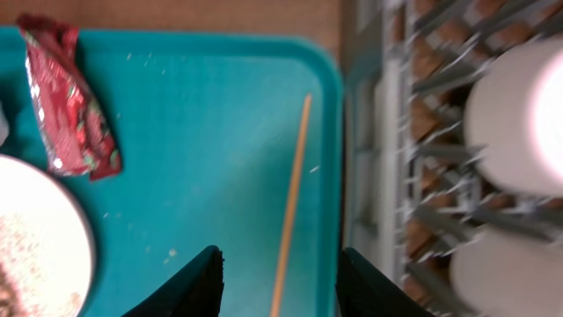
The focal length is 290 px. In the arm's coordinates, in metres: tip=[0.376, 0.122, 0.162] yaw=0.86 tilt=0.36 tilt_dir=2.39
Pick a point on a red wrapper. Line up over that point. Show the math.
Red wrapper: at (83, 153)
Spot straight below the gripper: (277, 183)
Offset right in the image ~ -0.156 m
Offset up in the image ~ 0.028 m
Image right, in the arm's axes = (cos(yaw), sin(yaw)) = (cos(0.86), sin(0.86)) = (0.652, 0.758)
Image up, in the arm's axes = (-sin(yaw), cos(yaw)) = (-0.758, 0.652)
Move = offset right * image right + offset up * image up = -0.156 * (0.652, 0.758) + 0.028 * (-0.758, 0.652) = (-0.123, -0.100) m
Goal = tip + move = (0.376, 0.122) + (-0.123, -0.100) = (0.253, 0.022) m
Length of the move = sqrt((-0.123)**2 + (-0.100)**2) = 0.159 m
Already lined up (within 0.02 m)? 0.159 >= 0.02, so no
